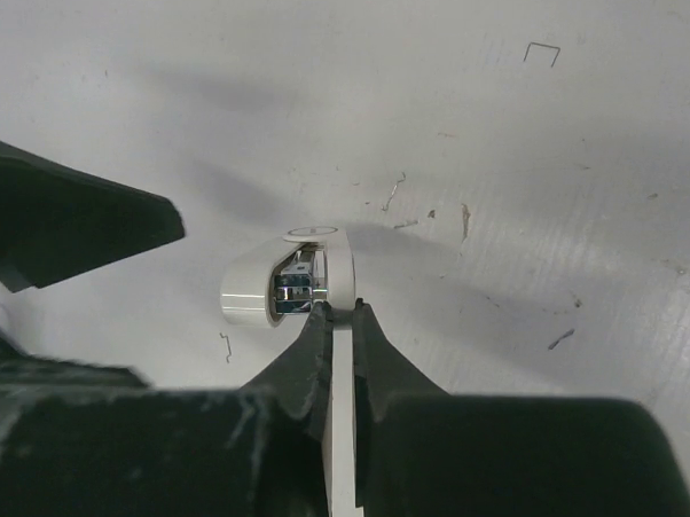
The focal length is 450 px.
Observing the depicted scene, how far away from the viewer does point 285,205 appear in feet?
0.837

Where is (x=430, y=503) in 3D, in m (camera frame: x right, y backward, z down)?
(0.006, -0.029, 0.016)

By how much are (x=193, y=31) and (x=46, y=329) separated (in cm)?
30.1

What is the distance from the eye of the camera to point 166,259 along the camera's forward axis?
314mm

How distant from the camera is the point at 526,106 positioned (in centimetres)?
18.5

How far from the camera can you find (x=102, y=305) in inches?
14.10

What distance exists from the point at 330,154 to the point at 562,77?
114 mm

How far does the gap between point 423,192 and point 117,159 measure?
25.9 centimetres

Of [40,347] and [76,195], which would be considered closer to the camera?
[76,195]

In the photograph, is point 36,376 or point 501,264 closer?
point 36,376

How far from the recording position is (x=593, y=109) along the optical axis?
0.172 m

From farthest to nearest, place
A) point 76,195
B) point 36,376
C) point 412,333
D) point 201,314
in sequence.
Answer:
point 201,314 → point 412,333 → point 76,195 → point 36,376

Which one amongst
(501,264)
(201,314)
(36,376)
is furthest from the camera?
(201,314)

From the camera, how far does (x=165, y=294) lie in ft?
1.031

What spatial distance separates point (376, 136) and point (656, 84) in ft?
0.382

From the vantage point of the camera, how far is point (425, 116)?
20.9cm

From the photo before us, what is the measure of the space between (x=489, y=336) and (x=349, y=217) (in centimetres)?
9.1

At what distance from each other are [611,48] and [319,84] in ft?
0.455

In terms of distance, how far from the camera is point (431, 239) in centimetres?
20.8

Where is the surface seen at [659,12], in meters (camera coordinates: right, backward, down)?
(0.115, -0.160, -0.090)

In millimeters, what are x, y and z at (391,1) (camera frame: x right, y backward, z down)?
(23, -219, -127)

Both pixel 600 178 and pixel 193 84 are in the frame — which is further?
pixel 193 84

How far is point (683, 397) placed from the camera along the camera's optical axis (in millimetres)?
156
